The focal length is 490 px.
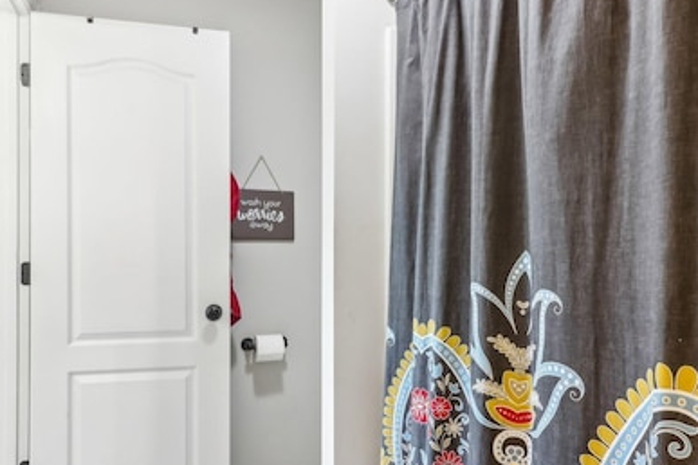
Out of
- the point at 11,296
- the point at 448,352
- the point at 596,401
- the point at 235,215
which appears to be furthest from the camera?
the point at 235,215

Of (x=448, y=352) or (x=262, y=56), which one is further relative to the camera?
(x=262, y=56)

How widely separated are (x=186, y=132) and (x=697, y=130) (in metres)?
1.89

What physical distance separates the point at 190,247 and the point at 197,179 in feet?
0.97

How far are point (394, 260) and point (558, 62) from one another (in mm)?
724

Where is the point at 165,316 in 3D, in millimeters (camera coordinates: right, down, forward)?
(-776, 363, 2087)

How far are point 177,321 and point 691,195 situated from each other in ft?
6.25

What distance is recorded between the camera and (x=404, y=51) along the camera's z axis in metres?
1.52

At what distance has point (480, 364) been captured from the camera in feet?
3.62

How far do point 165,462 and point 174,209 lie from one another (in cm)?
107

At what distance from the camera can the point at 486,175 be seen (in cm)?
112

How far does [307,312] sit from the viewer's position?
99.2 inches

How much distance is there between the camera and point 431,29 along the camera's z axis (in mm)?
1393

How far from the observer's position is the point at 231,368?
2.37 m

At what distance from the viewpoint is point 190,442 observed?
2064 mm

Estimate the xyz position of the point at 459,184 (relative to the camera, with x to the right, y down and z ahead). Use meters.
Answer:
(0.28, -0.12, 1.26)

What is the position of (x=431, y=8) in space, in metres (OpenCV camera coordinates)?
(0.23, -0.61, 1.40)

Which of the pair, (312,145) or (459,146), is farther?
(312,145)

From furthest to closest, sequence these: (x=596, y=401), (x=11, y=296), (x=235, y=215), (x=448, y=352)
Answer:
(x=235, y=215) → (x=11, y=296) → (x=448, y=352) → (x=596, y=401)

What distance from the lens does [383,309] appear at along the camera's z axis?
161cm

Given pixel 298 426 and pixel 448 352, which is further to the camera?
pixel 298 426

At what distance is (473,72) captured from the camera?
1.21 m

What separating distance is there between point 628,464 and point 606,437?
0.05 meters
